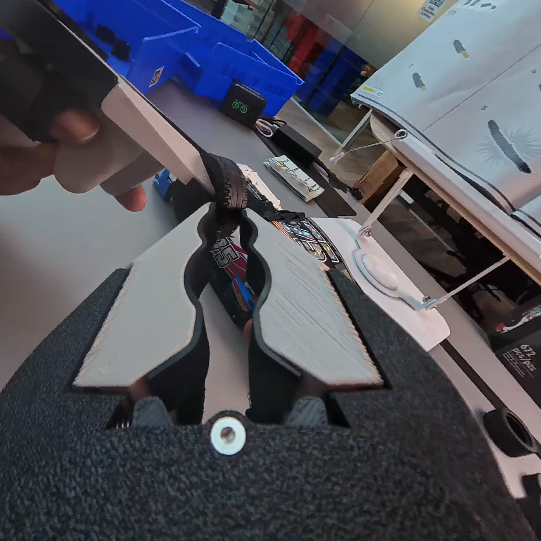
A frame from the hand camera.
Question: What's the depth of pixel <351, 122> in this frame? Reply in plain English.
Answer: The range from the camera to pixel <351, 122> is 480.2 centimeters.

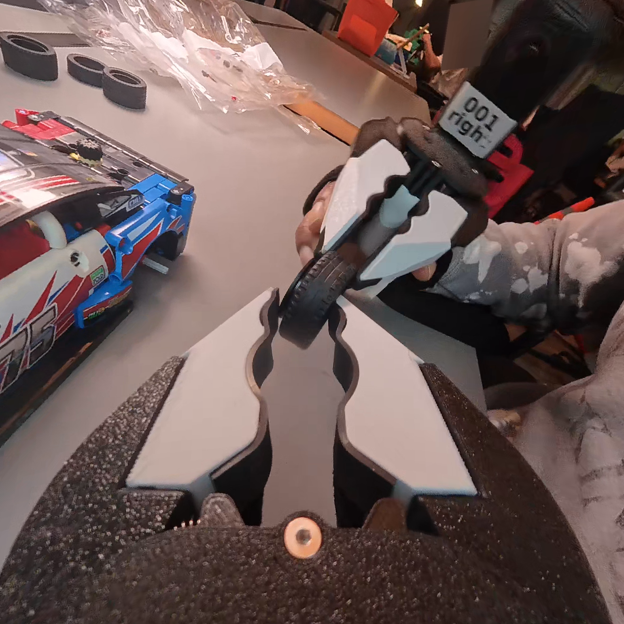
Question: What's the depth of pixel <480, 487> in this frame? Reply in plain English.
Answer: The range from the camera to pixel <480, 487> is 6.2 centimeters.

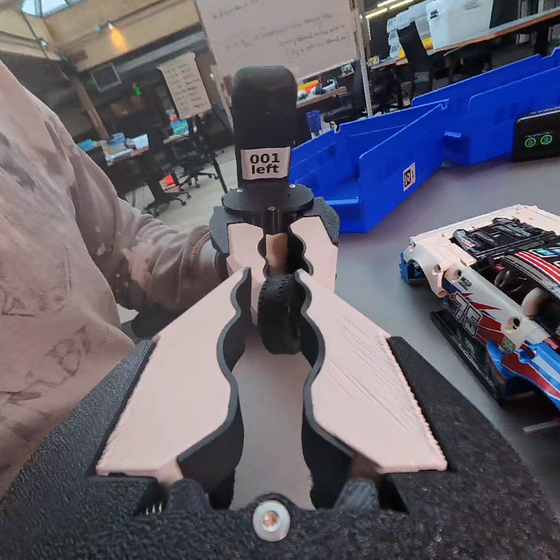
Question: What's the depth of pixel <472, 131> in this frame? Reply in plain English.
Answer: The range from the camera to pixel <472, 131> is 54.3 centimeters.

